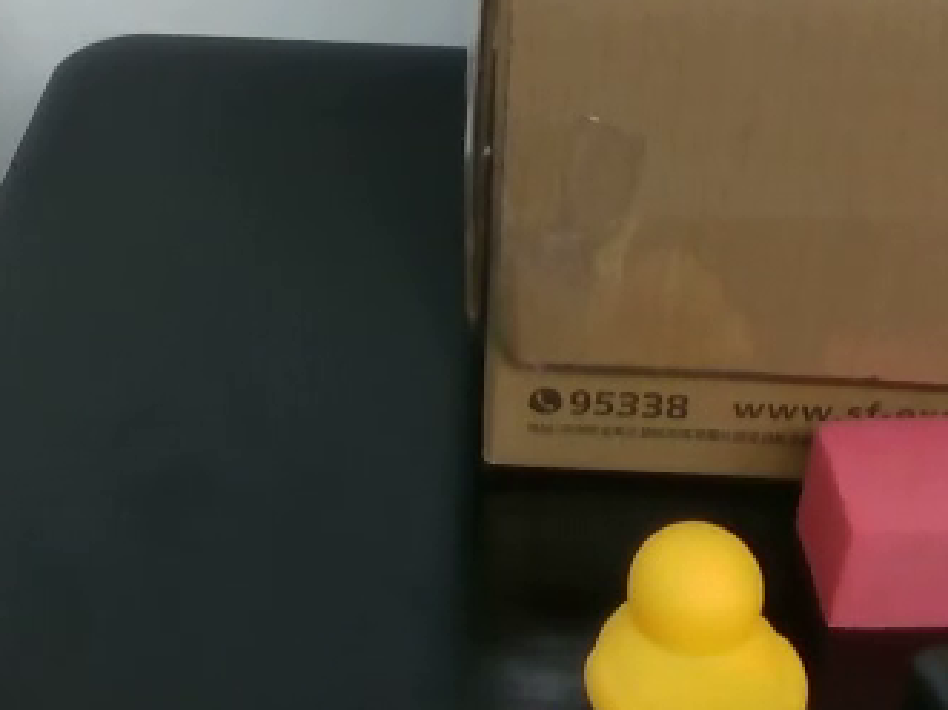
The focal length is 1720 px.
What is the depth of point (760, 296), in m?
0.395
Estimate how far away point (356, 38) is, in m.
0.625
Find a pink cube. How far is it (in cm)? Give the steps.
Position in the image: (909, 525)
Edges: (909, 419), (909, 625)
Span in pixels = 625 - 419 = 206 px
Actual span ≈ 4.9 cm
Distance from the camera = focal length · actual span / span in pixels = 1720 · 4.9 / 206 = 40.9 cm
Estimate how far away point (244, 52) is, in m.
0.616
